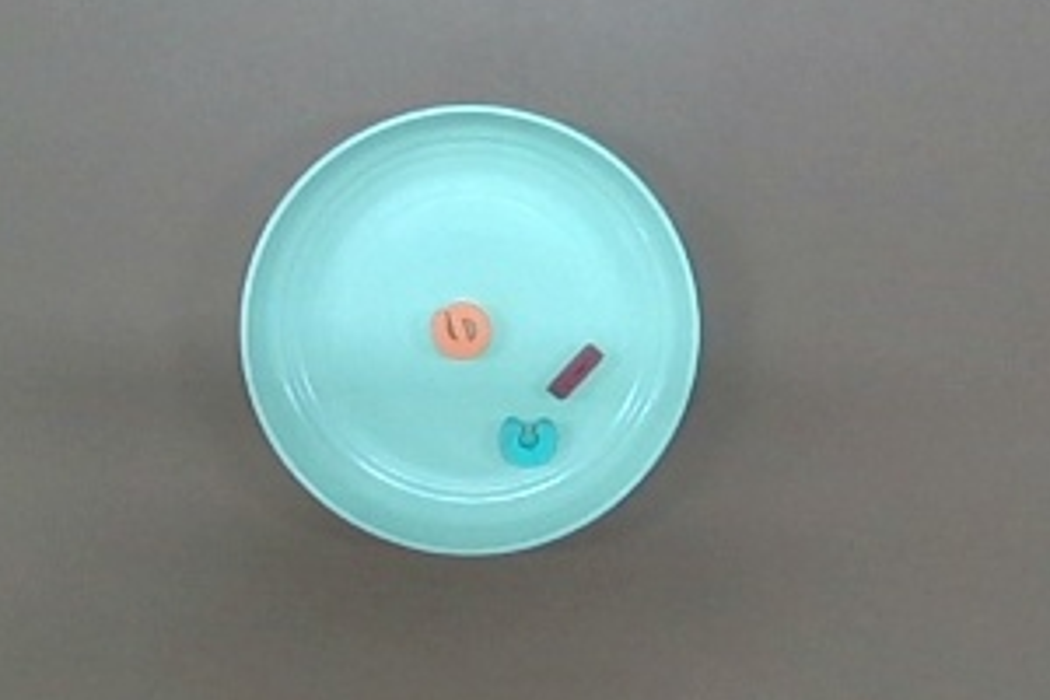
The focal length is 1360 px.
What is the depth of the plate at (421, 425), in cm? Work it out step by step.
Actual span ~ 19.7 cm
Edge pixels: (243, 330), (698, 330)
Span in pixels = 698 - 243 = 455 px
Depth = focal length * actual span / span in pixels = 1360 * 19.7 / 455 = 58.9 cm
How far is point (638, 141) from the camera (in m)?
0.61
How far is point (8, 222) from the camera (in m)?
0.59
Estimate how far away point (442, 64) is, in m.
0.60
